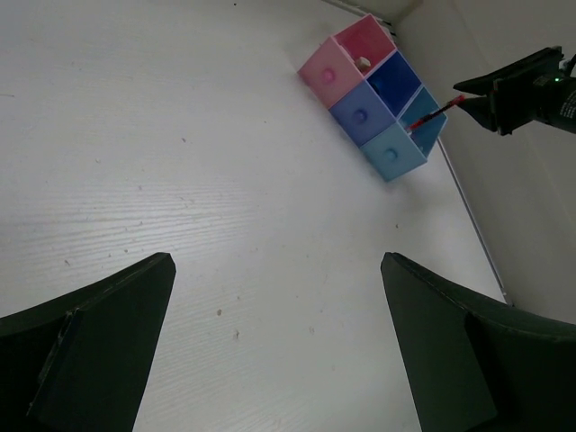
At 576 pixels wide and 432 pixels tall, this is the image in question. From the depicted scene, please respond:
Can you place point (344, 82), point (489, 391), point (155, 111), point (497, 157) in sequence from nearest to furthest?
point (489, 391) → point (155, 111) → point (344, 82) → point (497, 157)

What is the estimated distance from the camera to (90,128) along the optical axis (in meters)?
0.314

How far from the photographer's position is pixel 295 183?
0.441m

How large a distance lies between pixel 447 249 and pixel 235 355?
430 millimetres

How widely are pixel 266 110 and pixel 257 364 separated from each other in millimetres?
306

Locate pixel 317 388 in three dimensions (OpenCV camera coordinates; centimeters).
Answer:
(2.7, 17.0, 35.7)

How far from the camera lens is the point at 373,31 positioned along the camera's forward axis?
586 mm

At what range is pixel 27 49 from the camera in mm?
305

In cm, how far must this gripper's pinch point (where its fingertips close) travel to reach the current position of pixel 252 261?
22.0

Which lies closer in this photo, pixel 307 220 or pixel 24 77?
pixel 24 77

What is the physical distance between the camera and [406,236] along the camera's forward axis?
21.32 inches

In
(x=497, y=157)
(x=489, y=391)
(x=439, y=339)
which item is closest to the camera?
(x=489, y=391)

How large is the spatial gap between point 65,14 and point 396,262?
393mm

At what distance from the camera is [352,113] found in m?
0.520

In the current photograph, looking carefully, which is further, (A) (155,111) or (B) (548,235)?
(B) (548,235)

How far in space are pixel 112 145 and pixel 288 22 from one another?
37.8 centimetres

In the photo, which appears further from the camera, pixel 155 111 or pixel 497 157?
pixel 497 157

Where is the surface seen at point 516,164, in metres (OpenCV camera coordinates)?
(0.444, -0.112, 0.687)

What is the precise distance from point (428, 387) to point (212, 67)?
1.391 feet

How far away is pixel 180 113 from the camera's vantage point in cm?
37.6

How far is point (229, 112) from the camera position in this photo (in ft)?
1.372

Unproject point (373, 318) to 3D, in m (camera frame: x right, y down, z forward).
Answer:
(0.103, 0.121, 0.438)

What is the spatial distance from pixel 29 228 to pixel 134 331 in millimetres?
209

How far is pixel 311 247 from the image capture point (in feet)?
1.380

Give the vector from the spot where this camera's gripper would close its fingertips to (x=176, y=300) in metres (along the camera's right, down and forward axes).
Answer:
(-0.093, 0.053, 0.157)

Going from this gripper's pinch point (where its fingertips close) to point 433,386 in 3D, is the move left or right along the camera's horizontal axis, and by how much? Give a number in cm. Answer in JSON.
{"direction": "right", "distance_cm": 4.6}

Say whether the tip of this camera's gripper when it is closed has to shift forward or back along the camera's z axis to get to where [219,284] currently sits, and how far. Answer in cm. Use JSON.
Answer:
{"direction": "forward", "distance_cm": 18.5}
